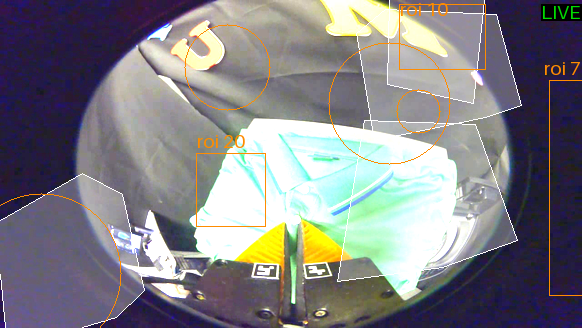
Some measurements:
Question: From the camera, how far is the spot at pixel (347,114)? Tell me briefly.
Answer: Roughly 57.0 cm from the viewpoint.

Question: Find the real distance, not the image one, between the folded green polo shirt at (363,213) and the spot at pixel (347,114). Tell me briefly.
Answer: They're about 56.8 cm apart.

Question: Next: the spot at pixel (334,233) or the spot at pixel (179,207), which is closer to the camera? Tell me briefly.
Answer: The spot at pixel (334,233), by the look of it.

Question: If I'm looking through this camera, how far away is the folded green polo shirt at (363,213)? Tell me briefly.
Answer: 12.3 cm from the camera.

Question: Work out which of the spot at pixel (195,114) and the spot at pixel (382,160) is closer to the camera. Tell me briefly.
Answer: The spot at pixel (382,160) sits closer.

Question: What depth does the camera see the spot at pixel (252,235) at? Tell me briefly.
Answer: It's about 14.6 cm away.

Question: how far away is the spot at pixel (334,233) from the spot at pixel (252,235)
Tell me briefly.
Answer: They're about 9.3 cm apart.

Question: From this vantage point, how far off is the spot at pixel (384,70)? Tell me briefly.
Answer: Roughly 28.7 cm.

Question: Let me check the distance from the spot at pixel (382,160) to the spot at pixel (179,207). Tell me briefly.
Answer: I get 97.3 cm.

